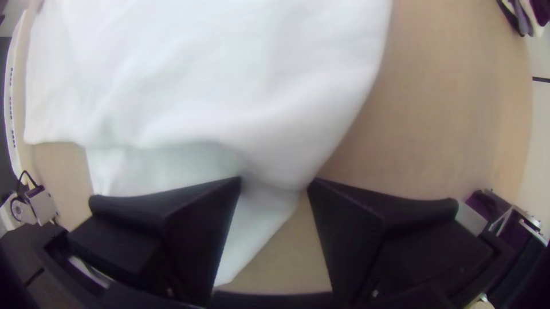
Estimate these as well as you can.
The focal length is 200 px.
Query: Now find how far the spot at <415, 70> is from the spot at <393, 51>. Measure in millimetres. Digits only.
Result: 21
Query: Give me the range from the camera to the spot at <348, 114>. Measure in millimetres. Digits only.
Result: 110
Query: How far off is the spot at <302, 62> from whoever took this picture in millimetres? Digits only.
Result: 107
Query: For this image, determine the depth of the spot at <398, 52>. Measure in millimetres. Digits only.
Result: 106
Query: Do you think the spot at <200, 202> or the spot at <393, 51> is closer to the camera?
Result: spot at <200, 202>
